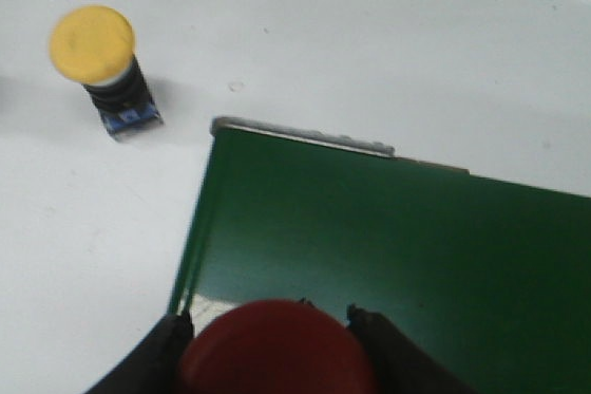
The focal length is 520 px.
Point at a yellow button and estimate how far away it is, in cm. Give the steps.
Location: (92, 44)
Endpoints: (51, 58), (132, 31)
Span in the image = √((132 − 51)² + (58 − 31)²) = 85 px
Actual span ≈ 3.7 cm
Depth = focal length × actual span ÷ span in the image = 520 × 3.7 ÷ 85 = 22.6 cm
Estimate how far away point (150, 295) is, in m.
0.278
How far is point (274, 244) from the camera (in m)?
0.214
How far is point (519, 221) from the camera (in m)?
0.216
